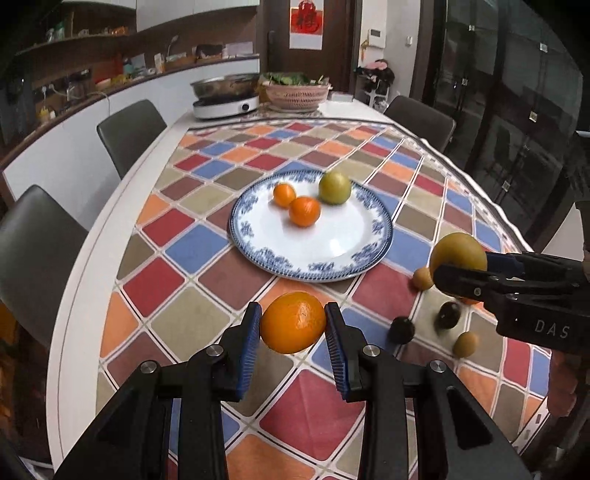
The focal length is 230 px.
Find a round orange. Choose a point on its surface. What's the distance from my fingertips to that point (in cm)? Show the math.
Where the fingertips would meet: at (292, 310), depth ≈ 13.1 cm
Round orange: at (293, 322), depth ≈ 10.1 cm
Forward = object depth − fingertip depth = 10.1 − 13.1 = -3.0 cm
Right of the fingertips ≈ 0.1 cm
Down from the fingertips ≈ -0.2 cm
Total distance = √(forward² + right² + down²) = √((-3.0)² + 0.1² + (-0.2)²) = 3.0 cm
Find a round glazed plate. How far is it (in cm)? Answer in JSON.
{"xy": [332, 258], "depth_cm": 25.7}
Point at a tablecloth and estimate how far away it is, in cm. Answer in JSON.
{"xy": [207, 325], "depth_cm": 20.6}
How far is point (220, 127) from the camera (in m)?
0.593
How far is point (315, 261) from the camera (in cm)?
25.1
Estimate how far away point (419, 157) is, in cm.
49.2
